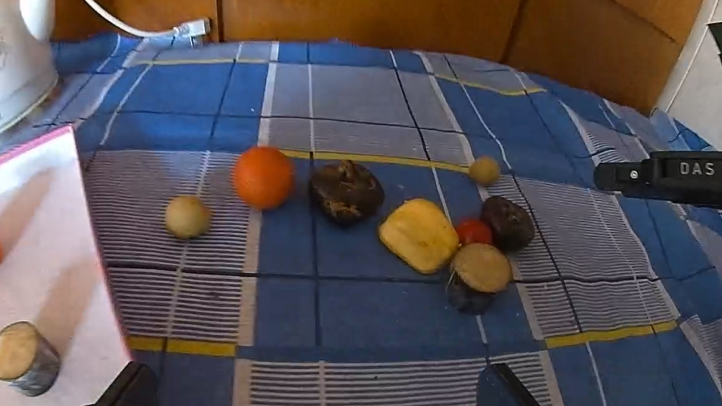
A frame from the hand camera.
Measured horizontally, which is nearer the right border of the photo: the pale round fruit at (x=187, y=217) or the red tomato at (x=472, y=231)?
the red tomato
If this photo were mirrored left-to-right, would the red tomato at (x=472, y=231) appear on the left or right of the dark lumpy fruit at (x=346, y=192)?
left
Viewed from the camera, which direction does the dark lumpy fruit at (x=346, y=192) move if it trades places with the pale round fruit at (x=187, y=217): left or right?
left
